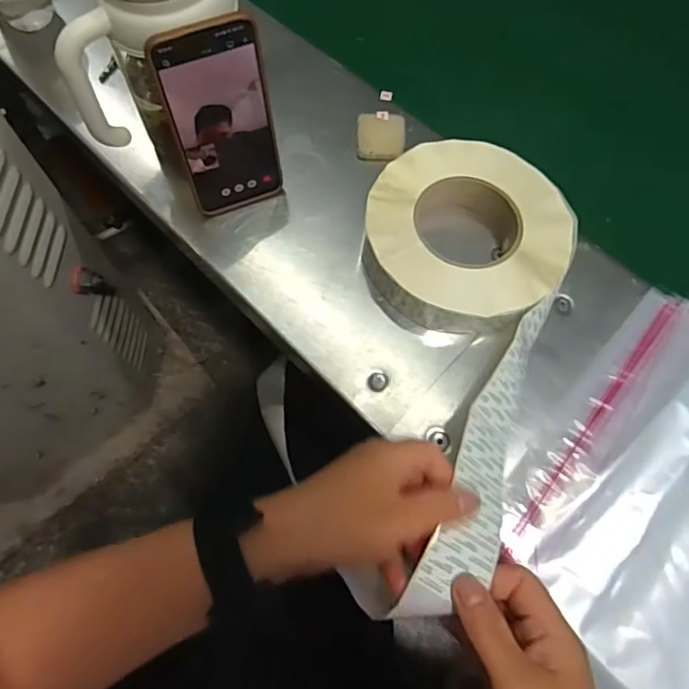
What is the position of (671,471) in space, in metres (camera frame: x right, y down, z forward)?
(0.213, 0.078, 0.397)

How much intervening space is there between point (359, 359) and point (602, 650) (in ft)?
0.738

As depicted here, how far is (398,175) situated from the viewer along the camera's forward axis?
0.419m

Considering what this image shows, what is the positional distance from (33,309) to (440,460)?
1.621 ft

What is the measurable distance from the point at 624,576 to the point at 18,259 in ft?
1.909

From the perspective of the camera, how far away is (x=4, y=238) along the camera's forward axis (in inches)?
19.27

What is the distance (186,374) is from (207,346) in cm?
7.9

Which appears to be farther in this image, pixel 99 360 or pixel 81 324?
pixel 99 360

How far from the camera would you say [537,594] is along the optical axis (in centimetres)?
33.1

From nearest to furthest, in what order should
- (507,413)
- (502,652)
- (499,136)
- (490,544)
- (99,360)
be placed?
(502,652) < (490,544) < (507,413) < (499,136) < (99,360)

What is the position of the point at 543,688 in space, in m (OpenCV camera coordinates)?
(0.092, 0.160, 0.296)

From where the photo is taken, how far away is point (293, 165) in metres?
0.472

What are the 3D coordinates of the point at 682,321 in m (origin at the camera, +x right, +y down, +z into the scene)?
(0.253, -0.024, 0.437)

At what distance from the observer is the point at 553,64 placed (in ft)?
1.898

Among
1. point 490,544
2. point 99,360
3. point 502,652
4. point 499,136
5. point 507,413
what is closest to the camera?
point 502,652

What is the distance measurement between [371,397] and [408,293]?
0.083m

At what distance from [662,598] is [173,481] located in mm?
884

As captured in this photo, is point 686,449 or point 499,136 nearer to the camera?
point 686,449

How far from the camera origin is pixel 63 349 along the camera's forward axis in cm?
69.3

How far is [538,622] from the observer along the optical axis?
0.322 metres

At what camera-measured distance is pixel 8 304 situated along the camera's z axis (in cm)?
54.7

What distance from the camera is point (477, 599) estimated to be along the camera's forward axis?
323mm

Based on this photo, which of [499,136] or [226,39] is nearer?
[226,39]
